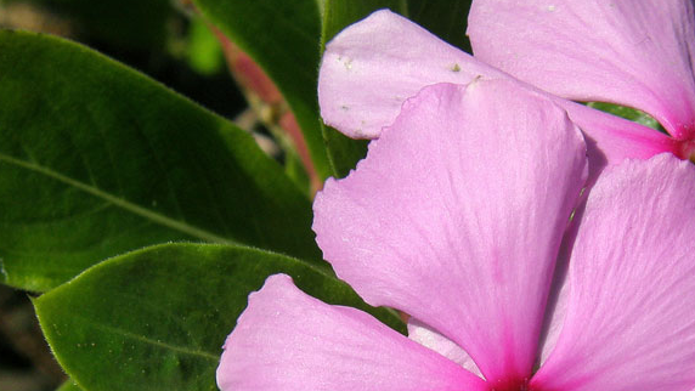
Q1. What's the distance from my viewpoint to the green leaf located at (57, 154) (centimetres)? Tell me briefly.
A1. Depth: 10.5 centimetres.

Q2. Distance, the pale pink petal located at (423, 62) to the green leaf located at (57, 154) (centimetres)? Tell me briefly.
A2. roughly 3.1 centimetres

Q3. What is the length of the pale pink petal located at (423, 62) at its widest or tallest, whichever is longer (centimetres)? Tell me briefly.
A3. 2.3 centimetres or so.

